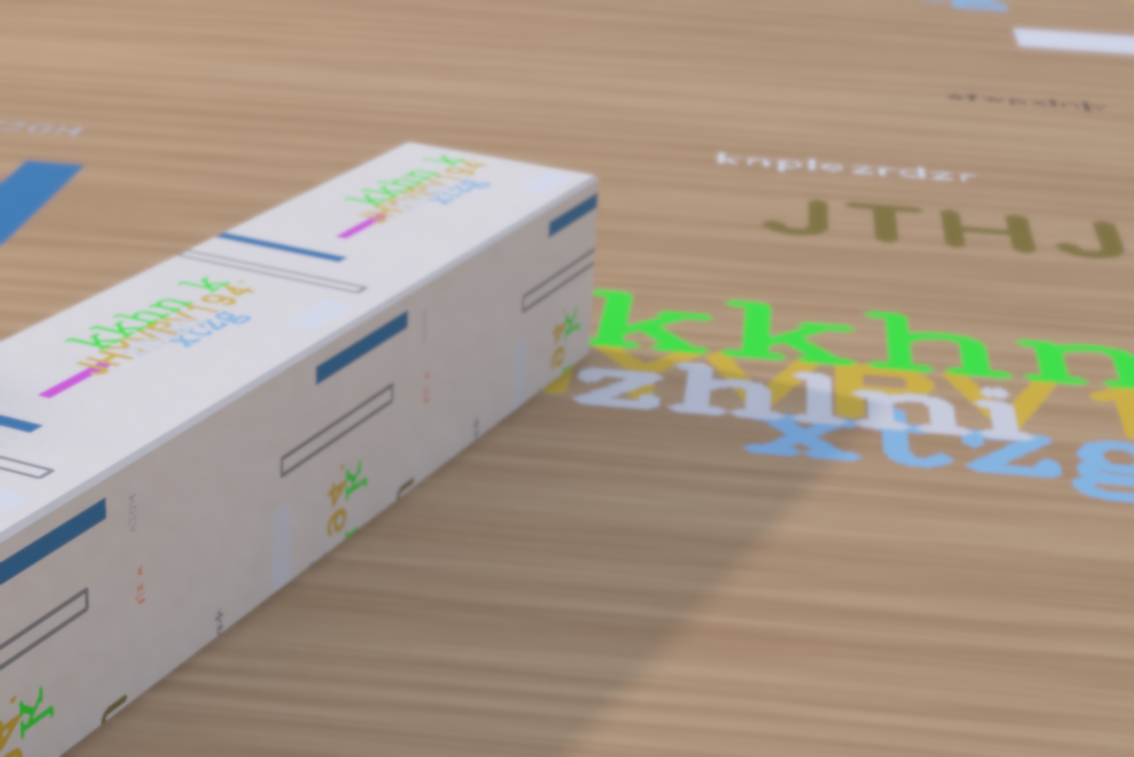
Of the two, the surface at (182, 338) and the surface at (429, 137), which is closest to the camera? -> The surface at (182, 338)
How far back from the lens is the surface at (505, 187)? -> ~42.9 cm
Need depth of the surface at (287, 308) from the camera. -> ~36.3 cm
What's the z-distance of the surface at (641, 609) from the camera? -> ~35.5 cm
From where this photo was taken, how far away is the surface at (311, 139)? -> ~58.6 cm
